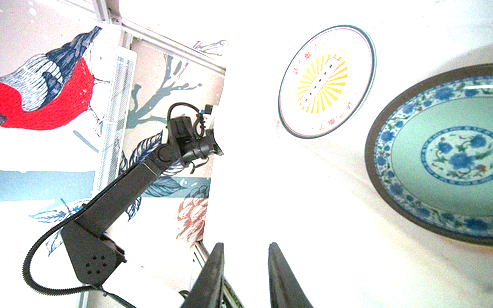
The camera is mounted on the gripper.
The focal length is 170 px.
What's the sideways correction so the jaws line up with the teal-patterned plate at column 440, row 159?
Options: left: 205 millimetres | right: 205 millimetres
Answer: right: 205 millimetres
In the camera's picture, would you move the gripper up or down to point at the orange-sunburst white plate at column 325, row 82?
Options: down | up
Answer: up
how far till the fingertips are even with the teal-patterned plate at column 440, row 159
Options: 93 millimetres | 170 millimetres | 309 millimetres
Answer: 93 millimetres
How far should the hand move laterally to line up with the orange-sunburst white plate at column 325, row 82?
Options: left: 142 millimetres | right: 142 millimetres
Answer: right: 142 millimetres
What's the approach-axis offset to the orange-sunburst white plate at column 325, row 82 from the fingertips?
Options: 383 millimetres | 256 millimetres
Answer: 256 millimetres
